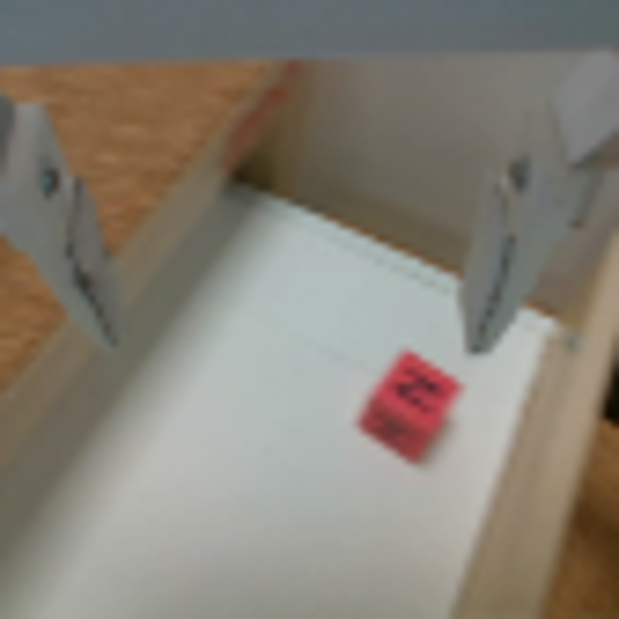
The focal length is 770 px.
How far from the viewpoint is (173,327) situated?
409 millimetres

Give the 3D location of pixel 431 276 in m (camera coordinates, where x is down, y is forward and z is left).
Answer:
(-0.020, 0.447, -0.066)

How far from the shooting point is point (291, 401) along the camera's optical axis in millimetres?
390

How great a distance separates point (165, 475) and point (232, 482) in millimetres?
31

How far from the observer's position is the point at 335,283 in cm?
43.8

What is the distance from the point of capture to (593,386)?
33.9 centimetres

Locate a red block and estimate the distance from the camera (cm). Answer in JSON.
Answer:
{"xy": [408, 401], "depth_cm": 36.9}

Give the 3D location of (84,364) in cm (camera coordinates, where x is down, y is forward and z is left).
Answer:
(2.7, 39.0, 11.6)

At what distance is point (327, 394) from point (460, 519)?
0.09 m

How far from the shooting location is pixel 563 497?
31.0cm

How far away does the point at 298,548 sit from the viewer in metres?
0.35

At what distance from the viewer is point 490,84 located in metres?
0.44

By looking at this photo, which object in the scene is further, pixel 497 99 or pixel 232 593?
pixel 497 99

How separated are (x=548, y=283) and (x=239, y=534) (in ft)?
0.94

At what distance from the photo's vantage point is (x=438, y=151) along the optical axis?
1.599 feet

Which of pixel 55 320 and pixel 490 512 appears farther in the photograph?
pixel 490 512

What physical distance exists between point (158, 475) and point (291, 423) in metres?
0.07

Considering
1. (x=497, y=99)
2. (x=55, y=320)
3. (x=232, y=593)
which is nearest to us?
(x=55, y=320)
